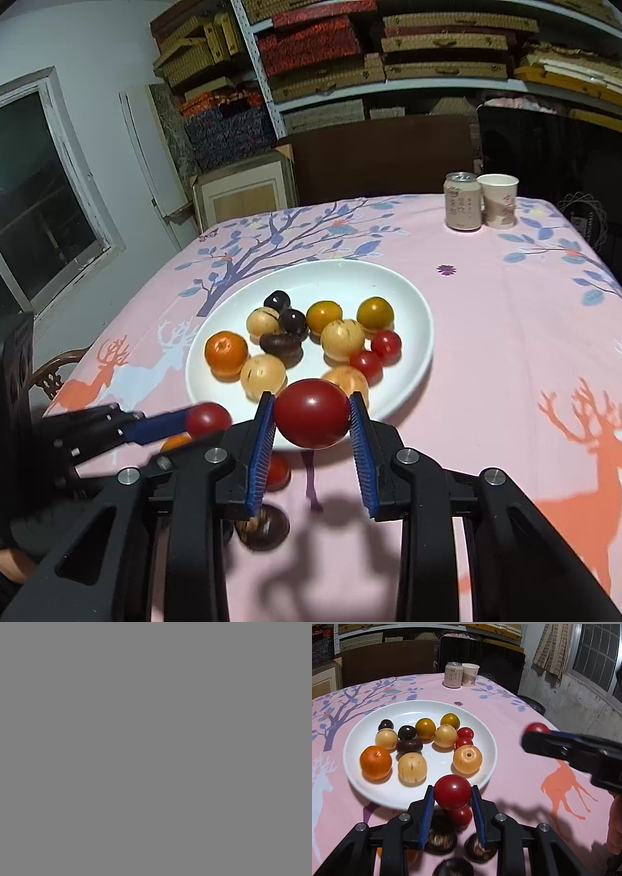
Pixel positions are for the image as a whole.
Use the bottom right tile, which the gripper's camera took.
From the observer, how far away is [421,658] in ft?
3.48

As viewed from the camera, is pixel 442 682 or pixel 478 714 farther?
pixel 442 682

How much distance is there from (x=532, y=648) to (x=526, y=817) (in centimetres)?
184.9

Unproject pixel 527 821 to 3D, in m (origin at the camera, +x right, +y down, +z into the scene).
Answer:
(0.094, 0.106, 0.188)

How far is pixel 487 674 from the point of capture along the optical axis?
134.0 centimetres

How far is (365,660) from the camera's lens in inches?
32.11

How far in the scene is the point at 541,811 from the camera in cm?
20.3

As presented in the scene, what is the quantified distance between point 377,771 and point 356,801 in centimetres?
6.1

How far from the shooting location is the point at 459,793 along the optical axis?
0.351 ft

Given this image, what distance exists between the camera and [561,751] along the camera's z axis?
0.301ft

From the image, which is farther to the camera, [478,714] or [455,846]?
[478,714]

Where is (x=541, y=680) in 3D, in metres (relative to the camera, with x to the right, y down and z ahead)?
(0.866, -0.785, 1.377)

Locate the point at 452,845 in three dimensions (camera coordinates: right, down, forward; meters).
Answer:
(-0.014, 0.104, 0.135)

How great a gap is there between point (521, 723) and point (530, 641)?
1645mm

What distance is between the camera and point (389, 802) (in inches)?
5.31

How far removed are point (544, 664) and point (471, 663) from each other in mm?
761

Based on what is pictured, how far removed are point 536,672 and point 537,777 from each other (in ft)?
5.36

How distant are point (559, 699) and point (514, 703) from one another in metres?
1.18

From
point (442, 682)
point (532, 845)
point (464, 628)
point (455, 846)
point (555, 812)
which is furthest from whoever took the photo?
point (464, 628)

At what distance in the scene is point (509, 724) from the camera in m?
0.37

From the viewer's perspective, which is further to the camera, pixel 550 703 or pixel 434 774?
pixel 550 703

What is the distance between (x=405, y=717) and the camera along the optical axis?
29.0 cm

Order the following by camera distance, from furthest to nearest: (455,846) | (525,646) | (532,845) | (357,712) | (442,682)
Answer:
(525,646) > (442,682) > (357,712) > (455,846) > (532,845)
